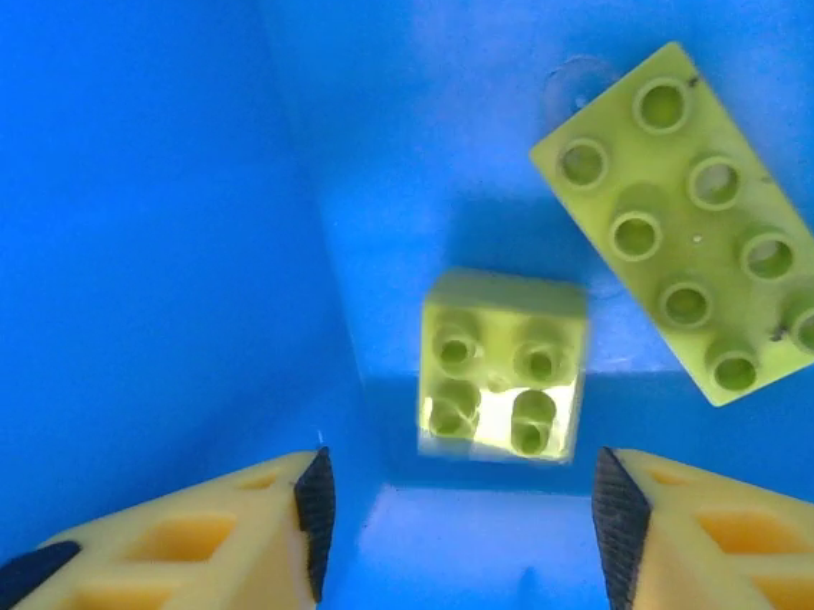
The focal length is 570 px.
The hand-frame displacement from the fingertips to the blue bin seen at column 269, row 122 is 40 millimetres to the left, 48 millimetres up and 50 millimetres forward.
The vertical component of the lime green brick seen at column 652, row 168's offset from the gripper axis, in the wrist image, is 45 millimetres up.
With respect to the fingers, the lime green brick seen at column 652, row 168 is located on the right.
